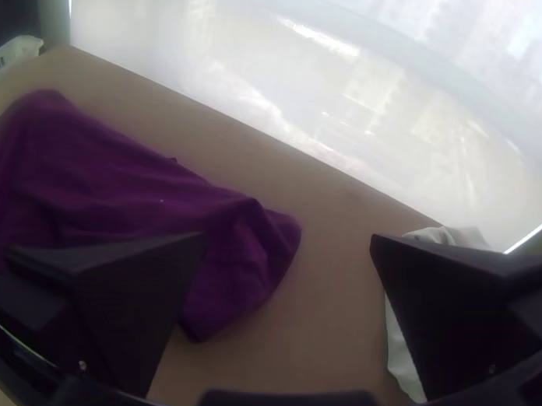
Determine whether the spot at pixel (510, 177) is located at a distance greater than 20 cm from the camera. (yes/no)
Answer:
Yes
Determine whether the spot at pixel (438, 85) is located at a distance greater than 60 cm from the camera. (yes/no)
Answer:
No
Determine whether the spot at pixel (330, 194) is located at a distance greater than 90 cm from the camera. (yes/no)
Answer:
No
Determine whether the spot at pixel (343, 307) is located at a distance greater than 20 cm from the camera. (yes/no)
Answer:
Yes
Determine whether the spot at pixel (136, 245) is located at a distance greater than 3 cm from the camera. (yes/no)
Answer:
Yes
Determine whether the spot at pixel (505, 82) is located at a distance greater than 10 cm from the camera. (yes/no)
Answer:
Yes
